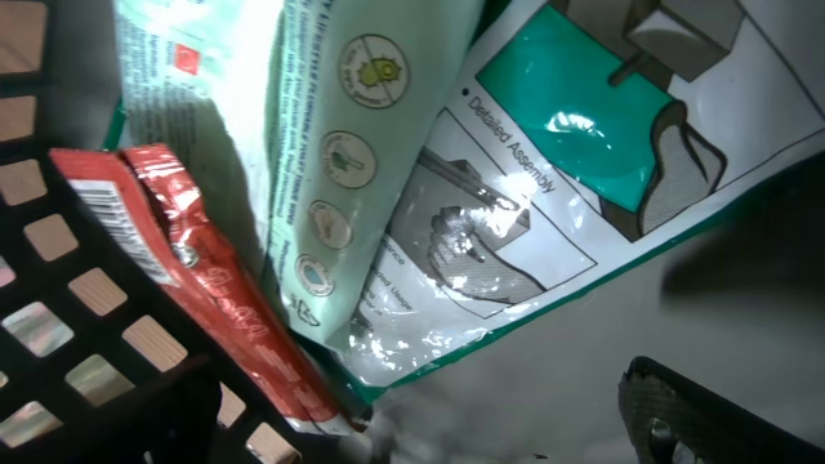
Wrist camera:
* **depth at the teal-and-white pouch located at <567, 168>:** 3.5 inches
* **gripper move to the pale green pack located at <335, 155> (L/R, U/D, F/B):** 0.6 inches left, 1.9 inches up and 0.6 inches forward
* **the red wrapper located at <194, 277> from gripper fingertips:** 2.4 inches
* **Wrist-cam up/down from the gripper's centerline toward the teal-and-white pouch located at <567, 168>:** up
* **the teal-and-white pouch located at <567, 168> side-to-side offset from the gripper axis:** 1.3 inches right
